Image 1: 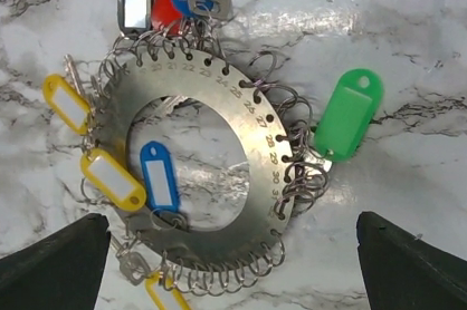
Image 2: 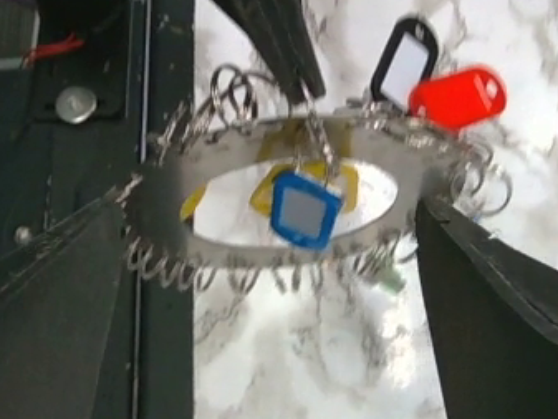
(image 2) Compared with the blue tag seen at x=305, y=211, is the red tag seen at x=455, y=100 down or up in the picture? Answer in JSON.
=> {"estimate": "up"}
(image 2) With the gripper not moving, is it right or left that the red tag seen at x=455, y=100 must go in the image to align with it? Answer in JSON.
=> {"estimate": "left"}
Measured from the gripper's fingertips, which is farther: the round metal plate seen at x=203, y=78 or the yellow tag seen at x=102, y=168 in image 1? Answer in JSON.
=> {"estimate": "yellow tag"}
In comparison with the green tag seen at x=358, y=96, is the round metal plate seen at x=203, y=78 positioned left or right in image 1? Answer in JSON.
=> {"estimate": "left"}
